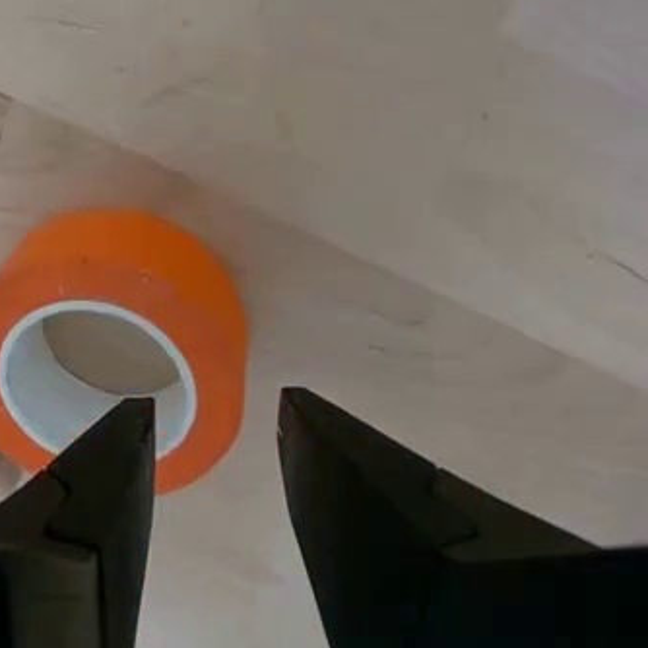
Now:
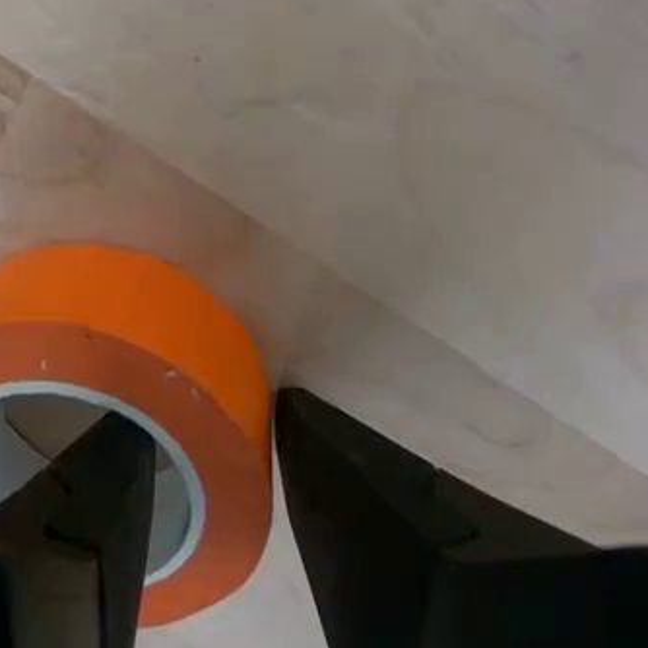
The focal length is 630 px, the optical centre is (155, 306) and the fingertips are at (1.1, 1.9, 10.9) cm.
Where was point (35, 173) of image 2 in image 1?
[25, 165]
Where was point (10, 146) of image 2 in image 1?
[5, 149]
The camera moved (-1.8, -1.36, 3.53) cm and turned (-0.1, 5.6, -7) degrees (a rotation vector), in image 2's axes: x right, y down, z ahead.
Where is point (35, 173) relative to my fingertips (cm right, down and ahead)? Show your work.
Match in image 1: (25, 165)
Lens distortion: small
With the camera's turn undone = (25, 165) rotated by (0.1, -5.6, 7) degrees = (-22, 141)
Parallax in x = -22 − 35 = -57 px
Pixels from centre = -22 − 155 = -177 px
Depth = (focal length × move right − pixels from centre × move ahead) ÷ parallax = (630 × (-1.8) − (-177) × 3.53) ÷ (-57) = (-1134 − (-624.81)) ÷ (-57) = -509.19 ÷ (-57) = 8.9 cm
Right of the camera = (x − centre x) × depth ÷ focal length = (35 − 155) × 8.9 ÷ 630 = -1.7 cm
Down from the camera = (y − centre y) × depth ÷ focal length = (173 − 306) × 8.9 ÷ 630 = -1.9 cm
Offset = (right, down, depth) − fingertips = (-1.7, -1.9, 8.9) − (1.1, 1.9, 10.9) = (-2.8, -3.8, -2.0) cm
Would closing now pinch that exact spot? no
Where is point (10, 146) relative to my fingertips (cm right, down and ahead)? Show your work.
Match in image 1: (5, 149)
Lens distortion: small
With the camera's turn undone = (5, 149) rotated by (0.1, -5.6, 7) degrees = (-41, 122)
Parallax in x = -41 − 10 = -51 px
Pixels from centre = -41 − 155 = -196 px
Depth = (focal length × move right − pixels from centre × move ahead) ÷ parallax = (630 × (-1.8) − (-196) × 3.53) ÷ (-51) = (-1134 − (-691.88)) ÷ (-51) = -442.12 ÷ (-51) = 8.7 cm
Right of the camera = (x − centre x) × depth ÷ focal length = (10 − 155) × 8.7 ÷ 630 = -2.0 cm
Down from the camera = (y − centre y) × depth ÷ focal length = (146 − 306) × 8.7 ÷ 630 = -2.2 cm
Offset = (right, down, depth) − fingertips = (-2.0, -2.2, 8.7) − (1.1, 1.9, 10.9) = (-3.1, -4.1, -2.2) cm
Would closing now pinch that exact spot? no
